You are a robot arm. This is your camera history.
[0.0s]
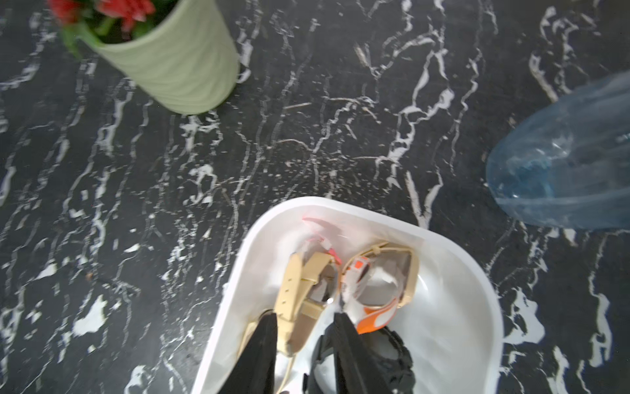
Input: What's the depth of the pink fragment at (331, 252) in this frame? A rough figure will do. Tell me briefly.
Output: 7 in.
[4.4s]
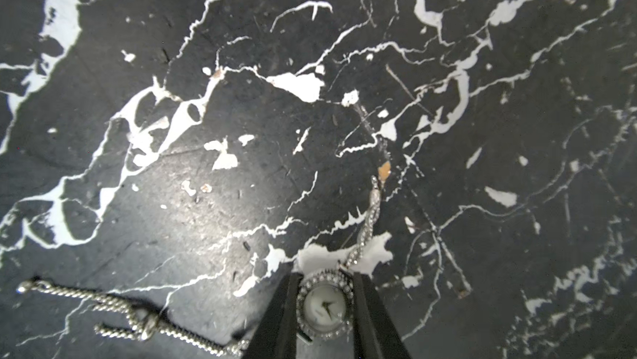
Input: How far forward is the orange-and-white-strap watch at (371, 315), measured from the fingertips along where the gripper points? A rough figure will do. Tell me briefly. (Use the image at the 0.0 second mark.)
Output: Looks like 2 in.
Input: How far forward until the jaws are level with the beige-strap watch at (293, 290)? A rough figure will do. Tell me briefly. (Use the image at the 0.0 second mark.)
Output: The beige-strap watch at (293, 290) is 2 in ahead.
